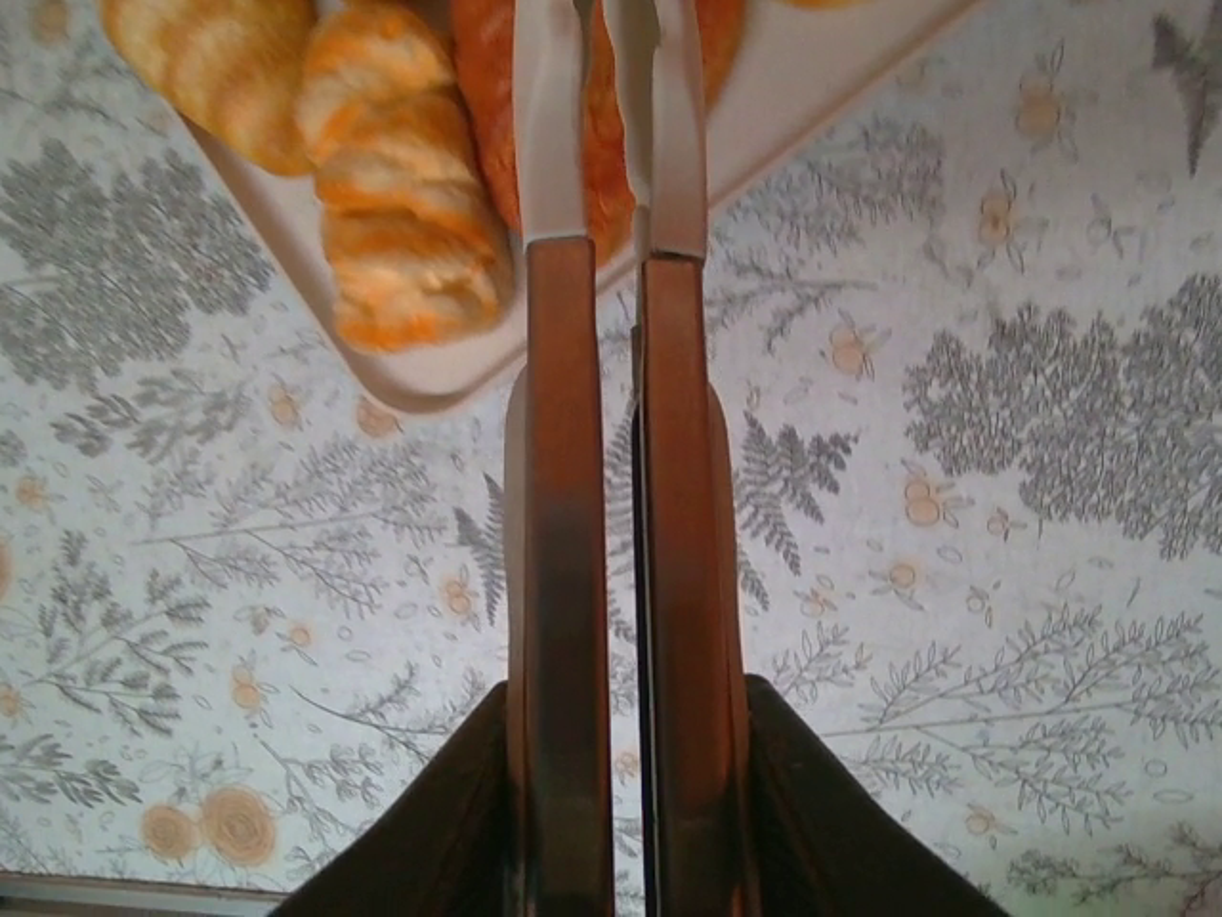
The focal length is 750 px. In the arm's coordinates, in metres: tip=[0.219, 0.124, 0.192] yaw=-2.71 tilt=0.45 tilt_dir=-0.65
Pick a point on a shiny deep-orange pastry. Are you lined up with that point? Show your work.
Shiny deep-orange pastry: pixel (493, 132)
Where the gripper would land: (629, 714)
Gap right in the picture ≈ -0.071 m
Gap up in the picture ≈ 0.127 m
Picture right, in the arm's axes = (cos(yaw), sin(yaw)) = (cos(-2.71), sin(-2.71)) = (-0.908, -0.418)
Picture up, in the arm's axes = (-sin(yaw), cos(yaw)) = (0.418, -0.908)
Move = gap right × picture right + gap up × picture up = -0.071 × (-0.908, -0.418) + 0.127 × (0.418, -0.908) = (0.118, -0.086) m
New position = tip + move = (0.219, 0.124) + (0.118, -0.086) = (0.337, 0.038) m
Distance to move = √(0.118² + (-0.086)²) = 0.146 m
Lined up (within 0.02 m)? 0.146 ≥ 0.02, so no
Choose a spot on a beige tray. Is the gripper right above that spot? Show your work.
Beige tray: pixel (808, 62)
Where the gripper would land: (629, 714)
Gap right in the picture ≈ 0.028 m
Gap up in the picture ≈ 0.153 m
Picture right, in the arm's axes = (cos(yaw), sin(yaw)) = (cos(-2.71), sin(-2.71)) = (-0.908, -0.418)
Picture up, in the arm's axes = (-sin(yaw), cos(yaw)) = (0.418, -0.908)
Move = gap right × picture right + gap up × picture up = 0.028 × (-0.908, -0.418) + 0.153 × (0.418, -0.908) = (0.039, -0.151) m
New position = tip + move = (0.219, 0.124) + (0.039, -0.151) = (0.258, -0.027) m
Distance to move = √(0.039² + (-0.151)²) = 0.156 m
Lined up (within 0.02 m)? 0.156 ≥ 0.02, so no
